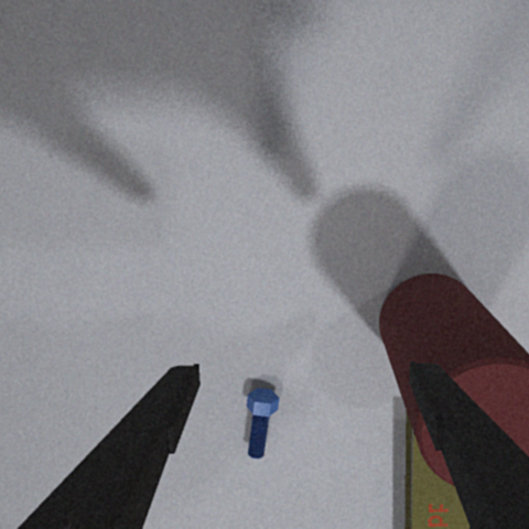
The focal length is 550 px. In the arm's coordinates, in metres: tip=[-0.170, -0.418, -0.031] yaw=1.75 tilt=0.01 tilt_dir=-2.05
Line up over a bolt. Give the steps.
Bolt: at (260, 419)
Spot straight below the gripper: (305, 281)
Offset right in the picture ≈ -0.015 m
Offset up in the picture ≈ -0.046 m
Picture right, in the arm's axes = (cos(yaw), sin(yaw)) = (cos(1.75), sin(1.75)) = (-0.178, 0.984)
Picture up, in the arm's axes = (-sin(yaw), cos(yaw)) = (-0.984, -0.178)
Move = offset right * picture right + offset up * picture up = -0.015 * (-0.178, 0.984) + (-0.046) * (-0.984, -0.178) = (0.048, -0.007) m
New position = tip + move = (-0.170, -0.418) + (0.048, -0.007) = (-0.122, -0.425) m
Distance to move = sqrt(0.048^2 + (-0.007)^2) = 0.049 m
Lined up to begin with (within 0.02 m)? 0.049 >= 0.02, so no
